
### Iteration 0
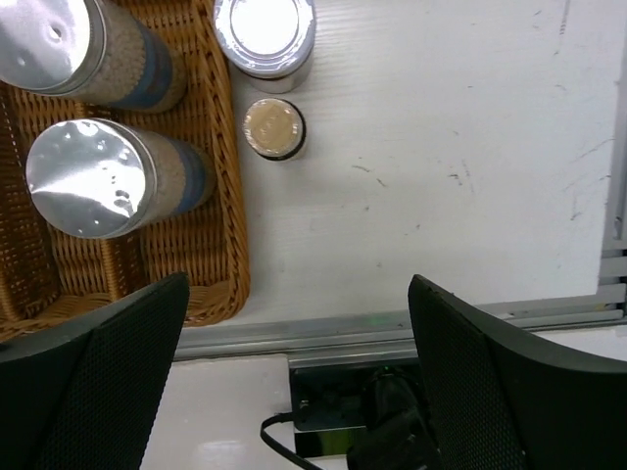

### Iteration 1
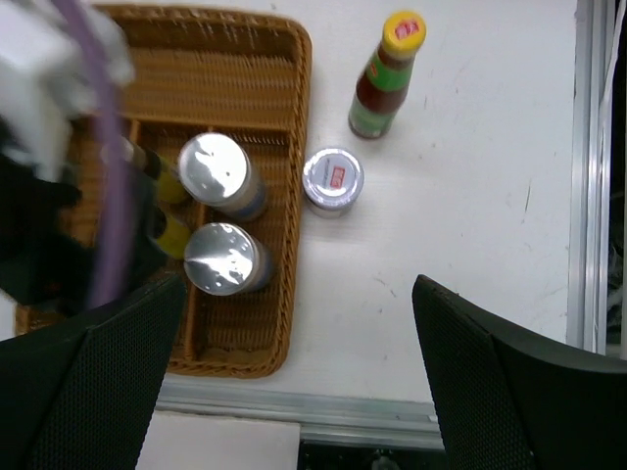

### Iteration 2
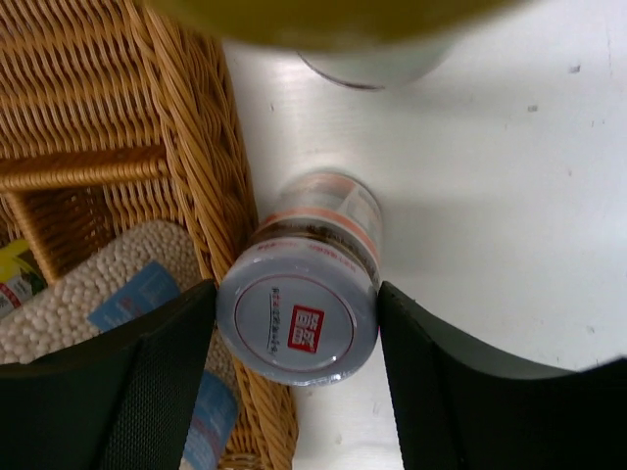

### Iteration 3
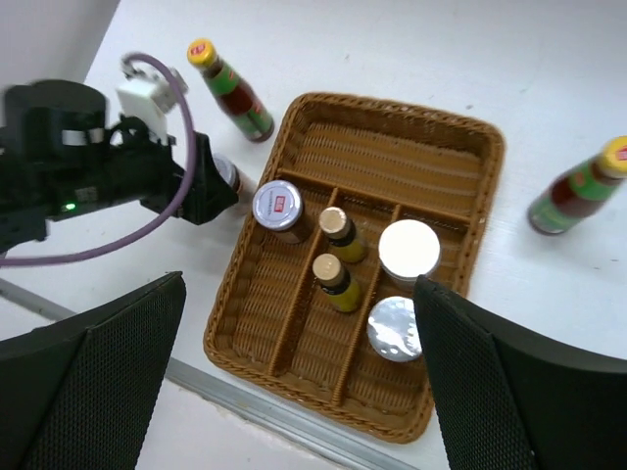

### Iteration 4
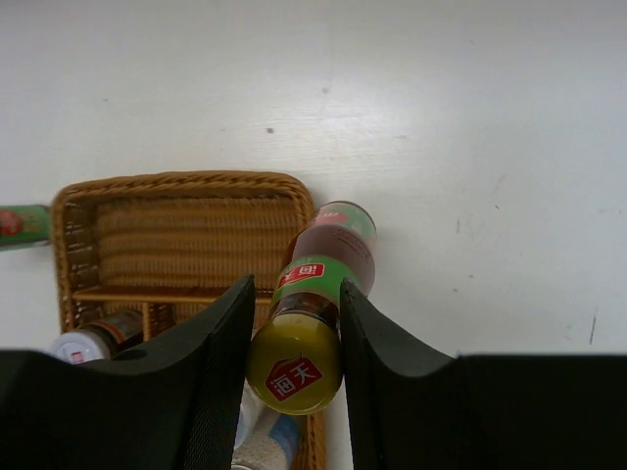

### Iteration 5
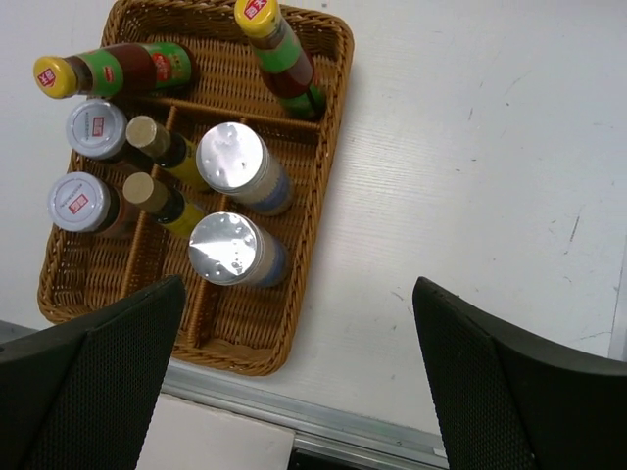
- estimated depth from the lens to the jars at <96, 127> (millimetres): 389
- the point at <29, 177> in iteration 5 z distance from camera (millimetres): 508
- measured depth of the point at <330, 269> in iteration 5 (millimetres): 453
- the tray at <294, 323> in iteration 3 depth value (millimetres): 502
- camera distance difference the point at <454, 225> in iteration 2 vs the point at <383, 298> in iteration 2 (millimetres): 79
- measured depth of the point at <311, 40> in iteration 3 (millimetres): 632
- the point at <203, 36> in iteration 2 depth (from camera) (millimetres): 155
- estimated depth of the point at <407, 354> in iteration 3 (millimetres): 345
